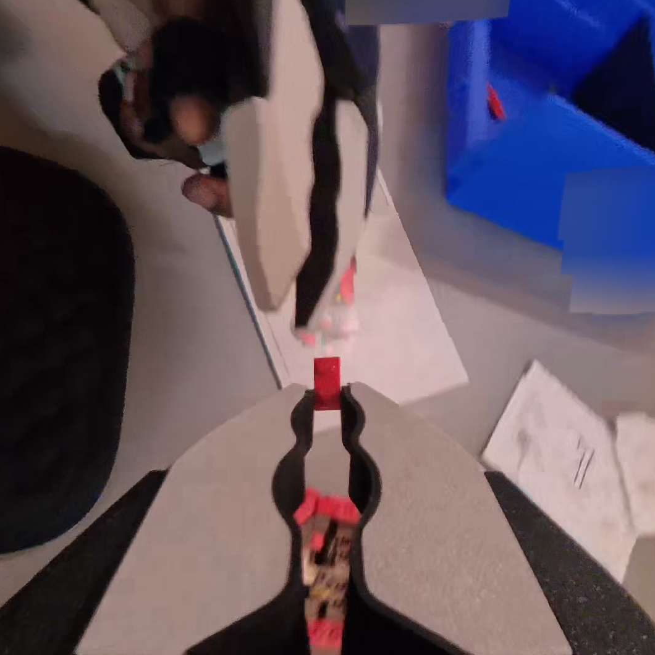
Compare the depth of the spot at (361, 588) and the spot at (316, 548); which is closer to the camera?
(1) the spot at (361, 588) (2) the spot at (316, 548)
Answer: 1
At what distance from the camera does the spot at (465, 327) appear?
(1) 97.8 centimetres (2) 164.3 centimetres (3) 34.7 centimetres (4) 58.3 centimetres
Answer: 3
Distance of the spot at (313, 293) from the lens?
(1) 9.2 centimetres (2) 17.7 centimetres
Answer: 2
Depth to the spot at (175, 130), please.
(1) 17.4 centimetres (2) 27.1 centimetres (3) 11.2 centimetres
Answer: 1
Which lies at the greater depth: the spot at (92, 181) or the spot at (364, 489)?
(1) the spot at (364, 489) (2) the spot at (92, 181)
Answer: 2
How far are the spot at (175, 130) and the spot at (313, 293) from each other?
(1) 1.0 centimetres (2) 3.5 centimetres (3) 1.9 centimetres (4) 6.6 centimetres
Answer: 4
Tell me how far it is between the spot at (465, 327) and the spot at (316, 548).
(1) 12.7 centimetres (2) 19.0 centimetres
Answer: 2
I need the actual distance from the spot at (364, 489) to the spot at (92, 181), not the on-screen one.
(1) 23.4 centimetres (2) 10.7 centimetres
Answer: 1
